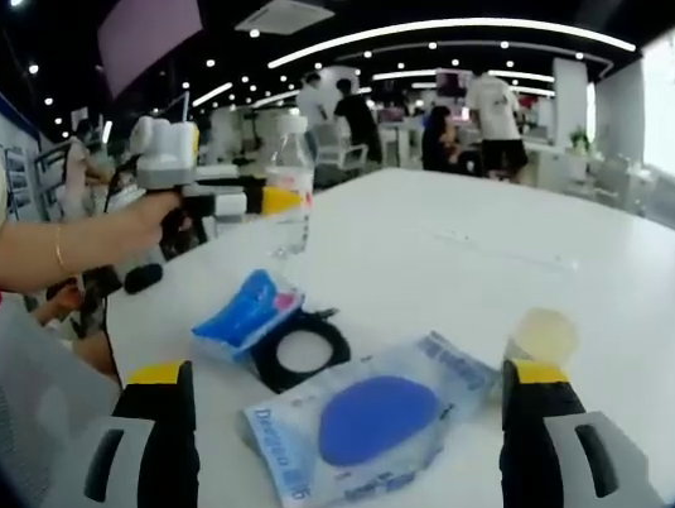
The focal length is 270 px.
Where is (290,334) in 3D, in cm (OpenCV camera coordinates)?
(-5.7, 9.8, 31.3)

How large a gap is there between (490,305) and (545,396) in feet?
0.948

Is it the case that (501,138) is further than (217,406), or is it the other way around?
(501,138)

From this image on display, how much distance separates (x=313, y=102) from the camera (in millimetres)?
3190

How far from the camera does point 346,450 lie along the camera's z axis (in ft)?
0.563

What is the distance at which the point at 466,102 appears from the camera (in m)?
2.150

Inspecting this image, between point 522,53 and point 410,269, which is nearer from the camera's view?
point 410,269

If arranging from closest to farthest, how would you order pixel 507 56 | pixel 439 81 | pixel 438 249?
pixel 438 249 < pixel 439 81 < pixel 507 56

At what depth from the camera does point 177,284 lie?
43.8 cm

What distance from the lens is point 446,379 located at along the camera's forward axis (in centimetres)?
21.8

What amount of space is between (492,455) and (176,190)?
378 millimetres

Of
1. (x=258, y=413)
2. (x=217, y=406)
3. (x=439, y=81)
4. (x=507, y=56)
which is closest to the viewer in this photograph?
(x=258, y=413)

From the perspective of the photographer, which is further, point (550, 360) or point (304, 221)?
point (304, 221)

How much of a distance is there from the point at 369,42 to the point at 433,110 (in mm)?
3084

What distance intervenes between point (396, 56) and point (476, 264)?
548.9 cm

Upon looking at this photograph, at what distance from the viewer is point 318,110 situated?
3.208 m

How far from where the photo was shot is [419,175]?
101.9 centimetres

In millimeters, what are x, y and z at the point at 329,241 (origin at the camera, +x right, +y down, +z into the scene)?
(-15, -24, 536)

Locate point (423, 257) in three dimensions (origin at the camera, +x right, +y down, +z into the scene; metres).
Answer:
(0.147, 0.006, 0.445)

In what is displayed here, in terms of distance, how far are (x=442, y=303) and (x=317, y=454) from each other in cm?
24.3

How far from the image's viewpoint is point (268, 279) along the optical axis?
342 millimetres

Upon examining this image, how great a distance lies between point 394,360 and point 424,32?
522.1 cm

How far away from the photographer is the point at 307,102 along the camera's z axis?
3210 millimetres
